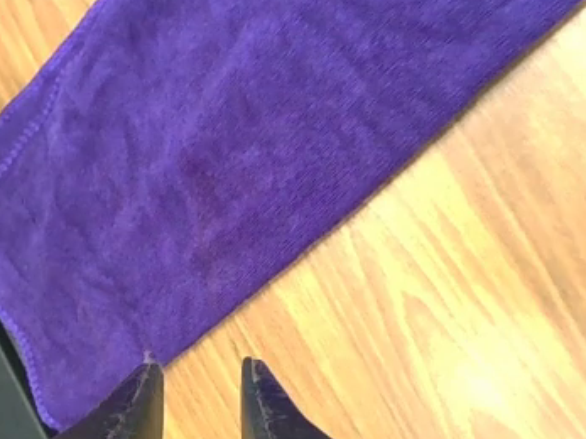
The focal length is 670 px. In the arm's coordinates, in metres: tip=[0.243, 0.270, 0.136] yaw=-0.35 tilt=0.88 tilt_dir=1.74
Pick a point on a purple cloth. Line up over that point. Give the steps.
Purple cloth: pixel (294, 32)
Going straight down, the gripper lands at: (366, 305)
Offset right in the image: about -0.025 m
Offset up in the image: about 0.096 m
Image right, in the arm's axes = (cos(yaw), sin(yaw)) = (cos(-0.35), sin(-0.35)) = (0.939, -0.343)
Image up, in the arm's axes = (-sin(yaw), cos(yaw)) = (0.343, 0.939)
Move = offset right * image right + offset up * image up = -0.025 * (0.939, -0.343) + 0.096 * (0.343, 0.939) = (0.009, 0.099) m
Goal = tip + move = (0.243, 0.270) + (0.009, 0.099) = (0.252, 0.369) m
Length of the move = sqrt(0.009^2 + 0.099^2) = 0.099 m
Lined up already (within 0.02 m)? 0.099 >= 0.02, so no
